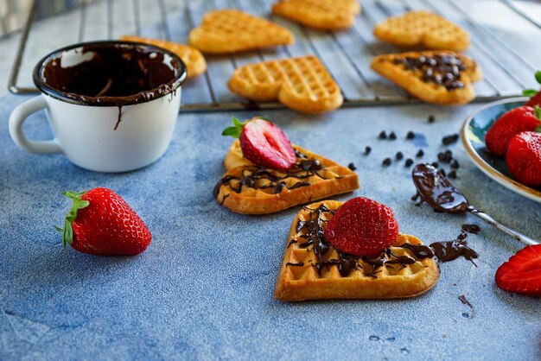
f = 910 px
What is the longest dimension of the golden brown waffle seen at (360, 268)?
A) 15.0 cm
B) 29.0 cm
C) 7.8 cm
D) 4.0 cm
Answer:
C)
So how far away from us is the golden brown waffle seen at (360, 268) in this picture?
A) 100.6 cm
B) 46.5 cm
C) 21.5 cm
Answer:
B)
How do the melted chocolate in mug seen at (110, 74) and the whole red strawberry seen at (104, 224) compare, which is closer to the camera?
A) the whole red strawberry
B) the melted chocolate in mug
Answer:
A)
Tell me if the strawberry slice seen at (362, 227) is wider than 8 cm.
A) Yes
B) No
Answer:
B)
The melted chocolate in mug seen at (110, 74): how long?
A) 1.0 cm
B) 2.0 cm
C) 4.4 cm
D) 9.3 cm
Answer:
D)
